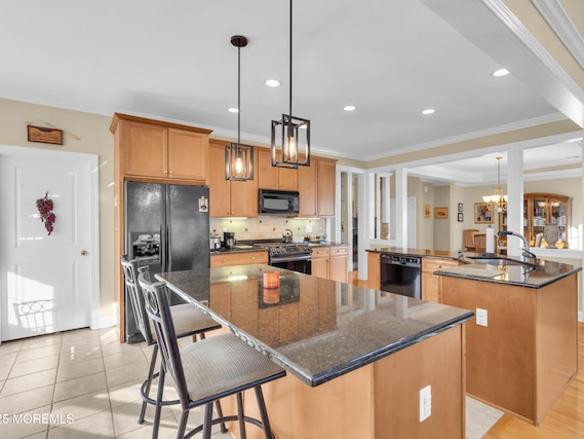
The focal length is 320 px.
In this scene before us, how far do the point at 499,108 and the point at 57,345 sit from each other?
5.51 m

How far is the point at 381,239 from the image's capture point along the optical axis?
21.2ft

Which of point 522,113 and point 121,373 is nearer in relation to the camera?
point 121,373

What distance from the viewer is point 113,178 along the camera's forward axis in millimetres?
3786

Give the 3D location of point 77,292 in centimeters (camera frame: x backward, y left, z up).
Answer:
(-371, 248, -84)

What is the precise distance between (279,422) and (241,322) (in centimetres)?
69

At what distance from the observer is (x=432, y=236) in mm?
9186

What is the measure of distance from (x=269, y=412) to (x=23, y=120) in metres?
3.80

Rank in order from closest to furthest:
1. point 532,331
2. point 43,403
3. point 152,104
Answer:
1. point 532,331
2. point 43,403
3. point 152,104

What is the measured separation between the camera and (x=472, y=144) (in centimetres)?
478

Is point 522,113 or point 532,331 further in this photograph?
point 522,113

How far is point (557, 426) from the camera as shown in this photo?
6.31 ft

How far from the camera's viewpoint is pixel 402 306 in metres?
1.35

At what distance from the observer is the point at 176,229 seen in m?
3.57

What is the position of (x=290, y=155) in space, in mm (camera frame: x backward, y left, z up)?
(-1884, 4, 380)

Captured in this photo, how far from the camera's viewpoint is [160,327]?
3.97ft

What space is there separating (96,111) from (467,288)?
13.7 feet

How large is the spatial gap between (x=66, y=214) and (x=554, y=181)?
9.84 metres

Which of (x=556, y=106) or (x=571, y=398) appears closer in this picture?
(x=571, y=398)

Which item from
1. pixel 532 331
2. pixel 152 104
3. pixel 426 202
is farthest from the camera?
pixel 426 202

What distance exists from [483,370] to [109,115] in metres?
4.46

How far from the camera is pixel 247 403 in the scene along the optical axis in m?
1.77

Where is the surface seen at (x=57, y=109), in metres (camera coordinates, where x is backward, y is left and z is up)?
(-3.52, 2.56, 1.20)
